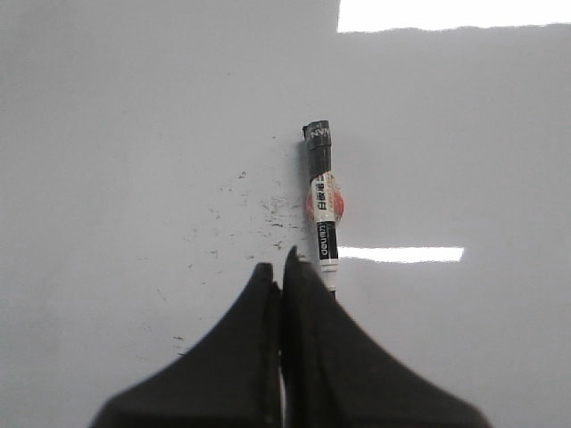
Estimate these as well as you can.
Question: is the black marker located at x=318, y=151 behind pixel x=111, y=33 depth-wise
True or false?
Answer: false

Question: How far is the whiteboard located at x=135, y=135 from me, looking through this camera, in centimeters?
Answer: 36.2

Question: What's the depth to pixel x=201, y=195, in centimeters?
Answer: 35.0

